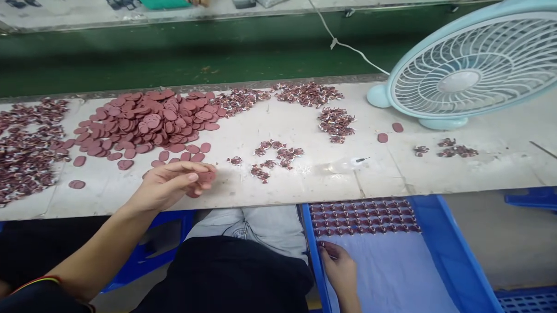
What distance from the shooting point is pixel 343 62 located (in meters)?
0.42

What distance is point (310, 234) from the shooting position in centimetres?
41.1

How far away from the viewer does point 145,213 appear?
22.6 cm

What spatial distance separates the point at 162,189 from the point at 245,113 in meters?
0.28

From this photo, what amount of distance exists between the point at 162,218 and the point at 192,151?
84.5 cm

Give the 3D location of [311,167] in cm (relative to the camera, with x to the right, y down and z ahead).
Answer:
(7.5, 3.2, 32.9)

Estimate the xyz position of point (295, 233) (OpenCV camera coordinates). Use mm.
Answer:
(43, 265, 372)

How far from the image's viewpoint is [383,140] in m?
0.35

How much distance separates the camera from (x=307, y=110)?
379mm

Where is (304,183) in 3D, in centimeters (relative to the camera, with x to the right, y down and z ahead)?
(5.7, 8.1, 31.9)

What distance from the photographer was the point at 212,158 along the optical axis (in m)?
0.34

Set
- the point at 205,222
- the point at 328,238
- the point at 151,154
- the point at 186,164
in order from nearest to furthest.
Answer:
the point at 186,164 < the point at 151,154 < the point at 205,222 < the point at 328,238

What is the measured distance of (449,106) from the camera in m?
0.29

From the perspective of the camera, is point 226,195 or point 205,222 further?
point 205,222

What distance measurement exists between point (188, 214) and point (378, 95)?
3.747ft

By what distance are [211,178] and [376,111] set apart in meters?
0.44

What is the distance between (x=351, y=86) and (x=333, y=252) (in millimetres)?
638

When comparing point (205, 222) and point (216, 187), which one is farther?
point (205, 222)

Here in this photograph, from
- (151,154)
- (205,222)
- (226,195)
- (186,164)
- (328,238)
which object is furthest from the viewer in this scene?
(328,238)

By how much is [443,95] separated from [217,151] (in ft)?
1.60

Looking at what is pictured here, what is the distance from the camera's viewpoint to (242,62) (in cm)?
43.8

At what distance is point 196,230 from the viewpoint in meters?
0.40

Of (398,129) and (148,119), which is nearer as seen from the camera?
(148,119)
